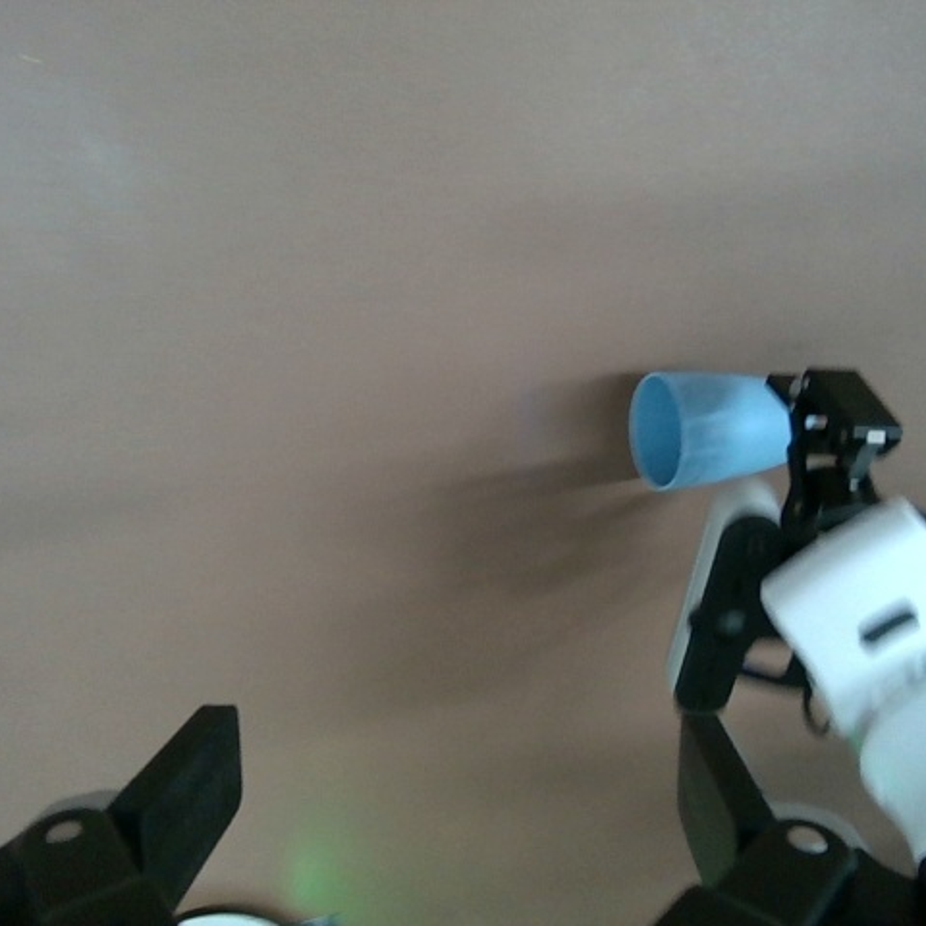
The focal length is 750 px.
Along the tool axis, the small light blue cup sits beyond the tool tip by 31.9 centimeters.
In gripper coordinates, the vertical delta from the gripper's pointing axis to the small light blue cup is 6.4 centimeters up.
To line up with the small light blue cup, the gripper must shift right.
